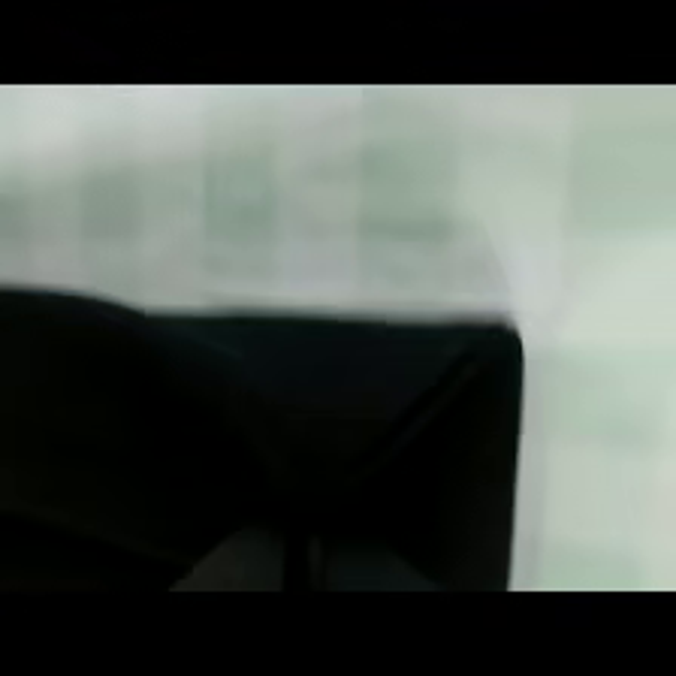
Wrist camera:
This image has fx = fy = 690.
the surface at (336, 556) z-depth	14.7 cm
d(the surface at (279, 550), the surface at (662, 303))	16.1 cm
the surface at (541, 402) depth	25.4 cm
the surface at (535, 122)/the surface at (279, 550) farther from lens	The surface at (535, 122)
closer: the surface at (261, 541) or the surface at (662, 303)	The surface at (261, 541)
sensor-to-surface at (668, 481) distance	24.1 cm
